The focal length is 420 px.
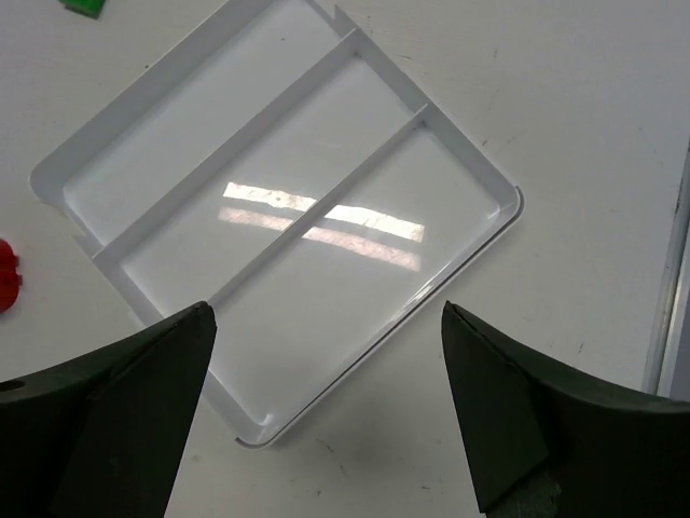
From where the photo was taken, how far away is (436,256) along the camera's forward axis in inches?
13.19

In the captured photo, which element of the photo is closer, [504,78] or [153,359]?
[153,359]

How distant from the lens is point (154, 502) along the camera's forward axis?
10.4 centimetres

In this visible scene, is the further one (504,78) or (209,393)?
(504,78)

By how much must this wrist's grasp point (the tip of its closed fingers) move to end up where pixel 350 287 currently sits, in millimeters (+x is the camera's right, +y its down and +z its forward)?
(11, 1, 185)

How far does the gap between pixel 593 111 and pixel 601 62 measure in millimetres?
43

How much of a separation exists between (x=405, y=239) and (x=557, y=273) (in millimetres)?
126

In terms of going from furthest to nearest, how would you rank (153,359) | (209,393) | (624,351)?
(624,351) > (209,393) > (153,359)

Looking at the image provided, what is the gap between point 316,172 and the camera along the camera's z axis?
0.341m

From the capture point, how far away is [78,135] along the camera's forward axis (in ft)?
1.061

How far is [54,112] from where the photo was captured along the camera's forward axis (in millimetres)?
349

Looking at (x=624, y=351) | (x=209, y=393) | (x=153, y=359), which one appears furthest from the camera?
(x=624, y=351)

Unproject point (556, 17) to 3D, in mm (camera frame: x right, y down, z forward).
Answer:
(178, -208, 352)

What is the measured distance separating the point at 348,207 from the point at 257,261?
84 mm

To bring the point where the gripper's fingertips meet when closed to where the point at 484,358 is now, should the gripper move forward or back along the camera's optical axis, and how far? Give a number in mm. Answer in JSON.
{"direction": "back", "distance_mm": 43}

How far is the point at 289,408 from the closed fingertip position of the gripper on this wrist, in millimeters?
204

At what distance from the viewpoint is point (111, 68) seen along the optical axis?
0.351 metres

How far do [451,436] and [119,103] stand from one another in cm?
37.3

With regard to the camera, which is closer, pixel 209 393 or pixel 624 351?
pixel 209 393

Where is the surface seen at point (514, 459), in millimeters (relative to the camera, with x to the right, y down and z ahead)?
(35, 40, 87)

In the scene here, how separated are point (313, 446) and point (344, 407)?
3.9cm

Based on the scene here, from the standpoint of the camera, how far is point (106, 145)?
0.344 m

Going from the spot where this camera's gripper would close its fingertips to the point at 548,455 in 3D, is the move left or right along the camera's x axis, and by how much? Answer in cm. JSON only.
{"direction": "right", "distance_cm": 4.2}

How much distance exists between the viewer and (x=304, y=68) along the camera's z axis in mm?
348

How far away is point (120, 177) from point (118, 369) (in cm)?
30.5

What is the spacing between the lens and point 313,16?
35.0cm

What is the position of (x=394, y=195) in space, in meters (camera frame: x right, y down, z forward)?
(0.039, -0.056, 0.339)
